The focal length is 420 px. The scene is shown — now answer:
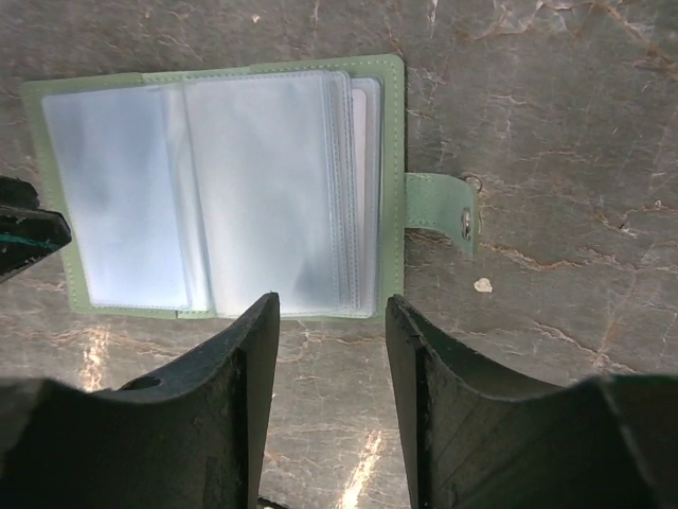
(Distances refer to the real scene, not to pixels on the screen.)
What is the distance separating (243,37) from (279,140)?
4.2cm

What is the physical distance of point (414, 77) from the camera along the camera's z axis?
0.152m

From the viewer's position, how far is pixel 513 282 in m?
0.166

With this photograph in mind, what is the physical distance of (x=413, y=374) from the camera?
101 millimetres

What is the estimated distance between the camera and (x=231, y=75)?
0.162 metres

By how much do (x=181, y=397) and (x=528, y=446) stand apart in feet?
0.158

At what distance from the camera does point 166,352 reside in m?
0.204

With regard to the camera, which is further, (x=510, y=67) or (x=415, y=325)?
(x=510, y=67)

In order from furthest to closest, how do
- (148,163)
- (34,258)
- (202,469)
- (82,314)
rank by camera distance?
(82,314) → (148,163) → (34,258) → (202,469)

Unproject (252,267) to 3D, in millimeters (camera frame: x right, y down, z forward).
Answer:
(-36, 5, 175)

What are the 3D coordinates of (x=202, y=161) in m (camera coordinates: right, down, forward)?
(-0.054, -0.038, 0.167)

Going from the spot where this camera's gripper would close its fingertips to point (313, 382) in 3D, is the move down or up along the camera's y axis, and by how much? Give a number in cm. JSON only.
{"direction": "down", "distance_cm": 4.1}

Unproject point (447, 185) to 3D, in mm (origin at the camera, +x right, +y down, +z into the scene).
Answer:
(42, -27, 159)

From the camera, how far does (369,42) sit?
151 millimetres

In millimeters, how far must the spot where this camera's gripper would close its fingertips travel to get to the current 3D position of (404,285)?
39

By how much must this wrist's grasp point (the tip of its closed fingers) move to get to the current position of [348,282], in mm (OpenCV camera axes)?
(7, -7, 21)

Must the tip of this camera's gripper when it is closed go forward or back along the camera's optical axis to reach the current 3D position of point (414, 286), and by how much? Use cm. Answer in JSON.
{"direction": "forward", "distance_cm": 2.4}

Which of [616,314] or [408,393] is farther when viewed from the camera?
[616,314]

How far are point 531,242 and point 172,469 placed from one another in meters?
0.147

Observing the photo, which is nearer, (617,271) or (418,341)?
(418,341)

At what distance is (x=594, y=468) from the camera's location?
0.124 feet

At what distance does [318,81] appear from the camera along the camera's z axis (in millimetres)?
156

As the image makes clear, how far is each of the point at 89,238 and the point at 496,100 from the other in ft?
0.600

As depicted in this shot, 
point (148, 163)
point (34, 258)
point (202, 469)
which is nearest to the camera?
point (202, 469)

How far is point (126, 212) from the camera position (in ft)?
0.593

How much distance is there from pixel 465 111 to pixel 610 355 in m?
0.114

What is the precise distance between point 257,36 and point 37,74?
101 mm
